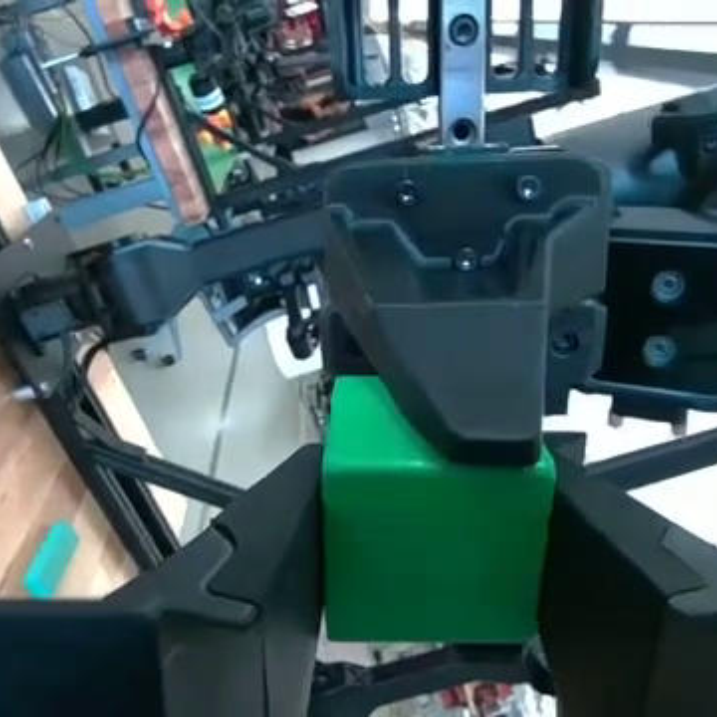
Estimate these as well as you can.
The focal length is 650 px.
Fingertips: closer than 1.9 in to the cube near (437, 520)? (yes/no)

Yes

